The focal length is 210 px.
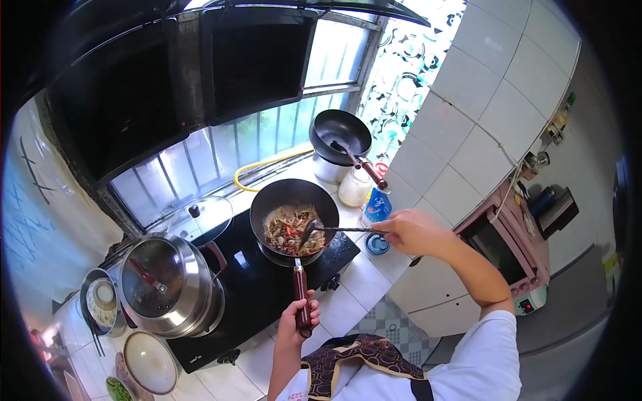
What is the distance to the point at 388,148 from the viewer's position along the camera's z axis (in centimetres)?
91.1

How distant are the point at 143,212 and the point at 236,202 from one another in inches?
15.19

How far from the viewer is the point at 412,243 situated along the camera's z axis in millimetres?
297

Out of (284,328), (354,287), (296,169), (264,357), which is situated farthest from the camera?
(296,169)

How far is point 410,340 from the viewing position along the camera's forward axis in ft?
3.600

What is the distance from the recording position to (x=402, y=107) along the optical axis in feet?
2.416

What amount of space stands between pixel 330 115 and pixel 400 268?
2.306 ft

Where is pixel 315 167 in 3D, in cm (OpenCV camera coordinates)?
(-0.3, -17.5, 94.1)

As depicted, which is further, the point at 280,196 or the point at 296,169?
the point at 296,169

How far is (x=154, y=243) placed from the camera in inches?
13.33

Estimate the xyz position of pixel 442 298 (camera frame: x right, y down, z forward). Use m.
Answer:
(0.682, 0.508, 0.870)

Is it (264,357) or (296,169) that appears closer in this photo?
(264,357)

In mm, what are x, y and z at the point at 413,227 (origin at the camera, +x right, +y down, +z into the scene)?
(154, 35, 298)

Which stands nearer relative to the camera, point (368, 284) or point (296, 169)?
point (368, 284)

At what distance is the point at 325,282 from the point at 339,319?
135mm

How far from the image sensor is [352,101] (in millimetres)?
900

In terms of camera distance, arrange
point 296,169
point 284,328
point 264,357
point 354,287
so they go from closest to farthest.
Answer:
point 284,328 → point 264,357 → point 354,287 → point 296,169

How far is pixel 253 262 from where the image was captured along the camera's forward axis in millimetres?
1141

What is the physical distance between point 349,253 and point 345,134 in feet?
1.709

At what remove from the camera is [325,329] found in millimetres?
556

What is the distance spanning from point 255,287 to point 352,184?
85.9 centimetres

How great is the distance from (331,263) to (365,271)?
154 mm

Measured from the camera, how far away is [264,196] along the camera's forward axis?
60.5 cm
